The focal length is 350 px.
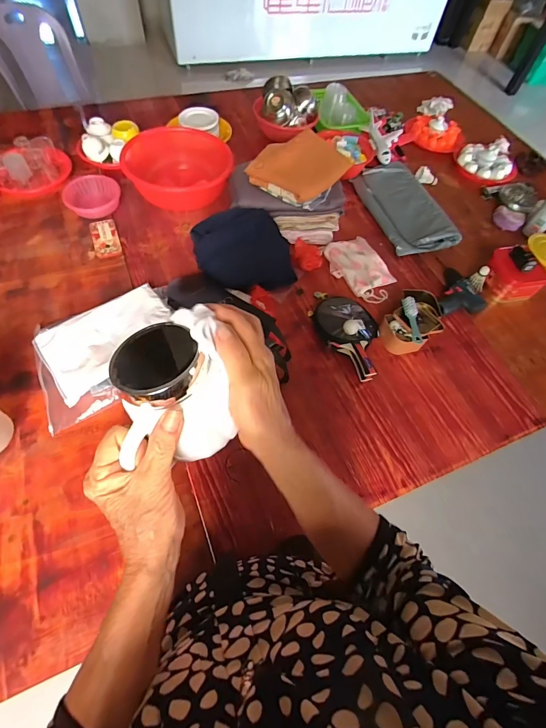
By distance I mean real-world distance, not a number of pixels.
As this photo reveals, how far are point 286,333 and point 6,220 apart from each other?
3.089 feet

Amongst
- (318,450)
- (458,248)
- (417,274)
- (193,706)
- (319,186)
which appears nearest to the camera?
(193,706)

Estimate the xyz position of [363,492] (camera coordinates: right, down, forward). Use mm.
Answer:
(201, 286, 782)

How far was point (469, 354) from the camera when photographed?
101.1 centimetres

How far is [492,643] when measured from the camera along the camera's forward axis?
0.746 ft

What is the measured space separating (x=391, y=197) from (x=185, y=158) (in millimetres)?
751

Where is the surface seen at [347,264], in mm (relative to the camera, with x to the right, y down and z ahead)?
(225, -300, 1058)

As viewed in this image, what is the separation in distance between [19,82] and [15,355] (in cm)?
163.2

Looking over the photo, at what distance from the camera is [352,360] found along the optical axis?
0.90m

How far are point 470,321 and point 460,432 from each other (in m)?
0.36

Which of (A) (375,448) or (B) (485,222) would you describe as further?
(B) (485,222)

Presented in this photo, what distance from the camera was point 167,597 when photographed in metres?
0.29

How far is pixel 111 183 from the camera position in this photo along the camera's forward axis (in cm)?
116.0

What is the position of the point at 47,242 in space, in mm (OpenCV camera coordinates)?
(-681, -366, 1060)

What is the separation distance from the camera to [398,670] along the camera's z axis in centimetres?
23.3

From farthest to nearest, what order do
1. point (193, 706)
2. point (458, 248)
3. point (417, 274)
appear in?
point (458, 248), point (417, 274), point (193, 706)

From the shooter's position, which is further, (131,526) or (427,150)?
(427,150)

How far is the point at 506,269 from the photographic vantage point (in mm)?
1054

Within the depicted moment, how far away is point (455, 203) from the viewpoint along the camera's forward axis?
139.9cm

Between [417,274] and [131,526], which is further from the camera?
[417,274]

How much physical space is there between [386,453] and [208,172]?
106.0 cm

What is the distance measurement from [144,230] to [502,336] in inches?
44.40

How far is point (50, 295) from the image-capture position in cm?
94.9
